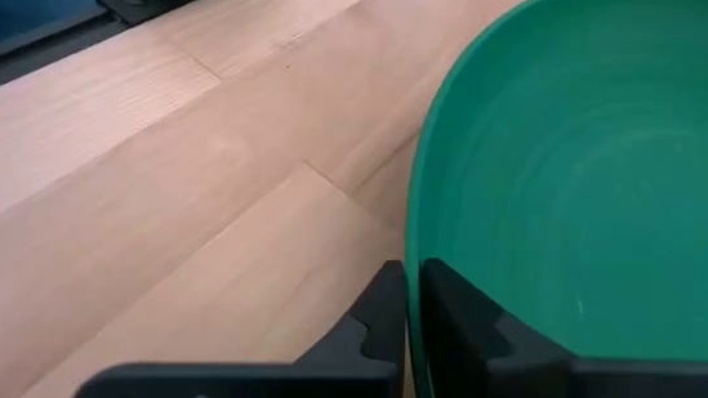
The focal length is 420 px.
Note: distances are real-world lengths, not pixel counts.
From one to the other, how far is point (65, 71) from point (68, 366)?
0.349 ft

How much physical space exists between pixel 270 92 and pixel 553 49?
4.37 inches

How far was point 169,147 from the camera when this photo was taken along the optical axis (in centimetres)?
14.4

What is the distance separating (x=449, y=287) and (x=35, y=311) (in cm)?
10.8

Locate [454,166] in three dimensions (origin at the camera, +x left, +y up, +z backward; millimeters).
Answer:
(-33, 11, -137)

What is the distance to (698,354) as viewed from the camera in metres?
0.128

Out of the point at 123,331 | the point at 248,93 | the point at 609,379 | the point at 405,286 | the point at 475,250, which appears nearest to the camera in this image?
the point at 609,379

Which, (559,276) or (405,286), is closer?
(405,286)

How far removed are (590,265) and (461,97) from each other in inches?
2.86

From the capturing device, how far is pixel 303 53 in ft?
0.591

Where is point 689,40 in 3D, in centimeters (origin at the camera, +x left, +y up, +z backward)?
(-13.8, 6.5, -16.7)

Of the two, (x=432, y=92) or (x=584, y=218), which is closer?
(x=584, y=218)

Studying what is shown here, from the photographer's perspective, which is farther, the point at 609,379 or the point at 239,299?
the point at 239,299

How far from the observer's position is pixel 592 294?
0.441ft

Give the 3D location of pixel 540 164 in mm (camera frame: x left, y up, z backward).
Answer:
(-70, 13, -153)

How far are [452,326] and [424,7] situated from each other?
18.9cm

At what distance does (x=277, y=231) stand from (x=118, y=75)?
0.288 feet

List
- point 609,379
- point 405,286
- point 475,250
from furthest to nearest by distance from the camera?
1. point 475,250
2. point 405,286
3. point 609,379

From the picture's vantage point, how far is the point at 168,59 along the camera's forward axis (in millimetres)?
165

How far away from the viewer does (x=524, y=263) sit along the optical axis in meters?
0.136

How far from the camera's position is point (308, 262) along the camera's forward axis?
130 millimetres

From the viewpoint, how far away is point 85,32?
0.166 meters

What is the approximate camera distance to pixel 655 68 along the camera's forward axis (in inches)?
6.63
